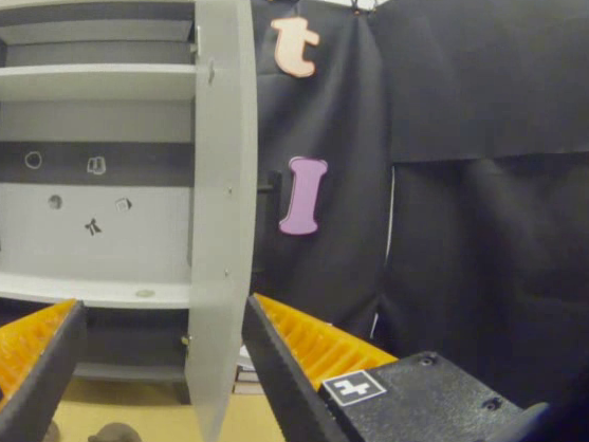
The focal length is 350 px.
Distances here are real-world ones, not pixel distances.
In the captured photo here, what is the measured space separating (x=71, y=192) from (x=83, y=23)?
469mm

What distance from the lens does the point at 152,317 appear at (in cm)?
81.1

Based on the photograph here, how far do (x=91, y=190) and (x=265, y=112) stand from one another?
2.214 feet

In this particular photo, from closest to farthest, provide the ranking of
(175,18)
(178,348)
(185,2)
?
(185,2) → (175,18) → (178,348)

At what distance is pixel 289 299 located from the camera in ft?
3.967

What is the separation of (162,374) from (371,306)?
3.034 ft

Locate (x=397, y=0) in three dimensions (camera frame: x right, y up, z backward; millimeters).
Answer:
(550, 952, -1096)

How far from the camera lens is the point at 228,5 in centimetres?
29.2

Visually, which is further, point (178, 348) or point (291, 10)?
point (291, 10)

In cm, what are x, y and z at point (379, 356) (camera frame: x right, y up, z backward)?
(3.5, -5.4, -11.0)

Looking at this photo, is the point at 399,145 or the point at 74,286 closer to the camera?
the point at 74,286

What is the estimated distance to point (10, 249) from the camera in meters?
0.635

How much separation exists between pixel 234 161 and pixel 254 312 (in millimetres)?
205

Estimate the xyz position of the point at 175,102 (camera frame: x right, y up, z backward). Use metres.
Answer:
(-0.283, 0.334, -0.749)

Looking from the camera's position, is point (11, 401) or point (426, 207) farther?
point (426, 207)

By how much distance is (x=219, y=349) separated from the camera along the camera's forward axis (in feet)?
1.182

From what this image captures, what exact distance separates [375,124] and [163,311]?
1024 mm

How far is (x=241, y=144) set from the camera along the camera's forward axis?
0.971 feet

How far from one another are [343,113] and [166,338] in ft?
3.356

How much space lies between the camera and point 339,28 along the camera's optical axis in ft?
3.978

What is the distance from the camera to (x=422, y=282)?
1.136m

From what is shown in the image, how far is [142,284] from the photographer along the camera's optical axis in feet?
2.007

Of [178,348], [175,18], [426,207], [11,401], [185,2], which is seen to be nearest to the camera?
[11,401]
